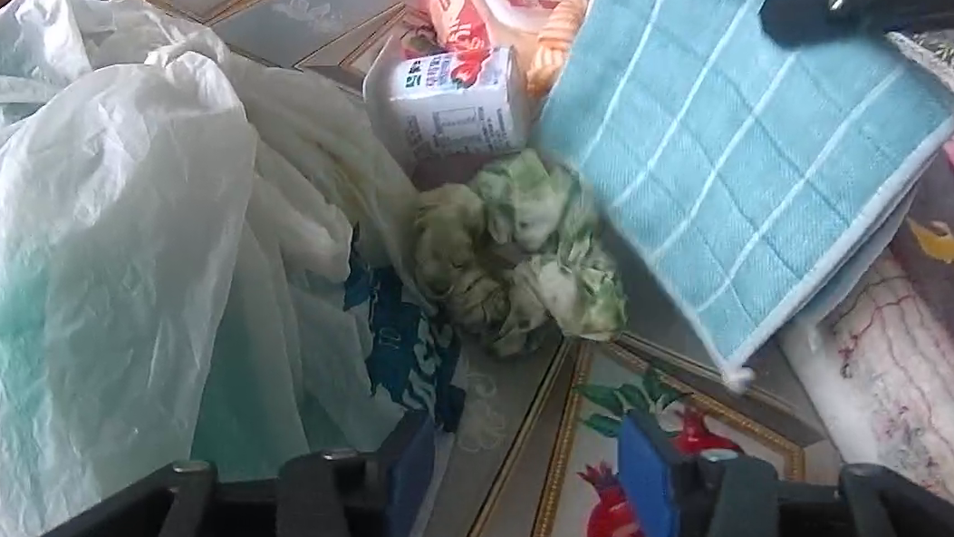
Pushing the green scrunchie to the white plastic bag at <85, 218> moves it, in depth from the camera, closer
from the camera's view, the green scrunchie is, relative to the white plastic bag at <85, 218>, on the right.
